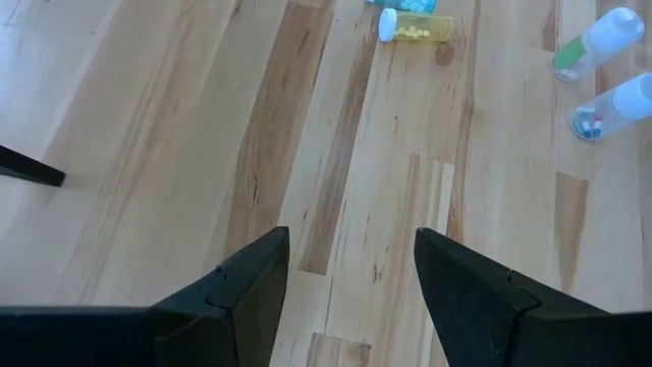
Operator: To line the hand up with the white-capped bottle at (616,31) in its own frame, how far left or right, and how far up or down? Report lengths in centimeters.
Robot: Move the gripper 21.8 cm to the right and 8.2 cm up.
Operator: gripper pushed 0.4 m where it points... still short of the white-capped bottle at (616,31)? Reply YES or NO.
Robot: NO
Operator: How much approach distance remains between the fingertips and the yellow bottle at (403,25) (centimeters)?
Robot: The yellow bottle at (403,25) is 23.6 cm ahead.
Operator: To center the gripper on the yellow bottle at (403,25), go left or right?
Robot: Right, I think.
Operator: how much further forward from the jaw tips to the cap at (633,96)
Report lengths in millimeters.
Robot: Close to 164 mm.
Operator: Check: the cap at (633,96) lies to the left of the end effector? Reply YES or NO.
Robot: NO
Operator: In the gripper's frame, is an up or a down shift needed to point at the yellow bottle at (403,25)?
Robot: In gripper coordinates, the vertical direction toward the yellow bottle at (403,25) is up.
